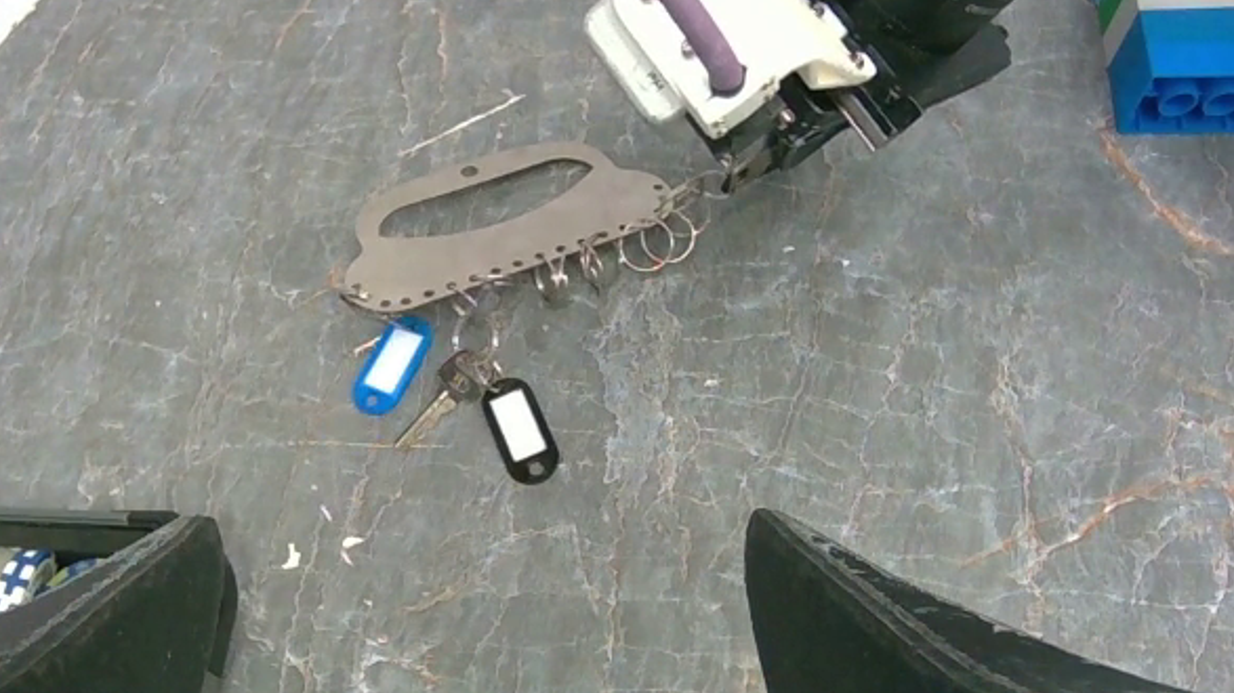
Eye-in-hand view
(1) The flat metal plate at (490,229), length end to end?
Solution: 5.5 in.
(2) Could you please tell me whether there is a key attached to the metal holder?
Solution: Yes, there is.
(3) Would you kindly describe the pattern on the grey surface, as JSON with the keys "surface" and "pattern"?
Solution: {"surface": "grey stone-like surface", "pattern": "irregular pale and rust-coloured veins"}
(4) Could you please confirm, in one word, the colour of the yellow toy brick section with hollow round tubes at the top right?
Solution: Blue
